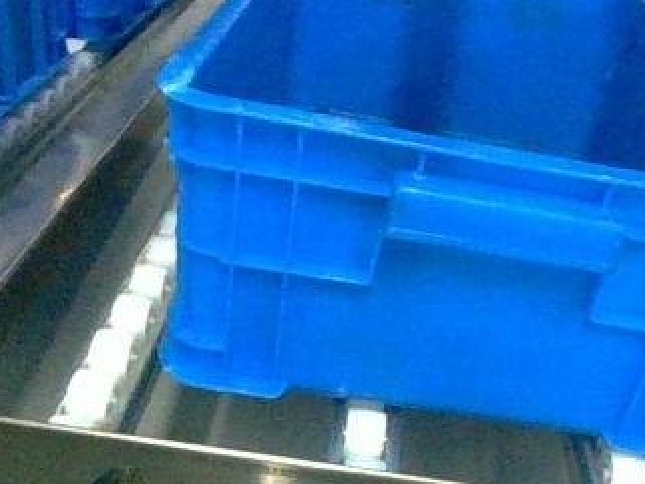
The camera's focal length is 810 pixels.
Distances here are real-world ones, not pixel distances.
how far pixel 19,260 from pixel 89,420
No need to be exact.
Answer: about 13 cm
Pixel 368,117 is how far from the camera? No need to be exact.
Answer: about 80 cm
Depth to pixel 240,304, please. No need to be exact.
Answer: about 40 cm
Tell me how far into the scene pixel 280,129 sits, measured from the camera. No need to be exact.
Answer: about 35 cm
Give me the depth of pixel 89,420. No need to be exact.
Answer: about 42 cm
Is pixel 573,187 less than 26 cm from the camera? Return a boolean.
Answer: false
